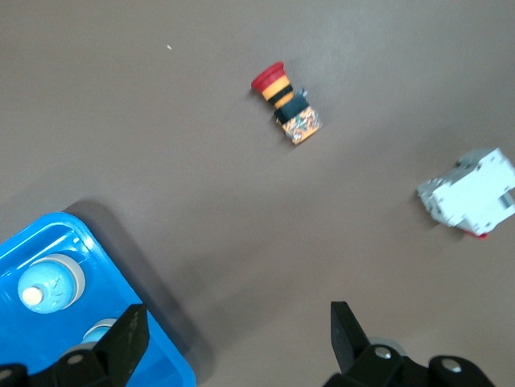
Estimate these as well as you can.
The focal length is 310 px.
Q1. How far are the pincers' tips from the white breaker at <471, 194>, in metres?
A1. about 0.270 metres

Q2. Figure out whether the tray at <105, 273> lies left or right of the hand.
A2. left

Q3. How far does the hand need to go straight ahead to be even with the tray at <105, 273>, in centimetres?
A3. about 19.8 centimetres

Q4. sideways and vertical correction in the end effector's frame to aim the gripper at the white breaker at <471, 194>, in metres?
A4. right by 0.222 metres; up by 0.043 metres

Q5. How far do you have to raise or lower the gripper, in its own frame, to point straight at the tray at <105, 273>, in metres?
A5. down by 0.056 metres

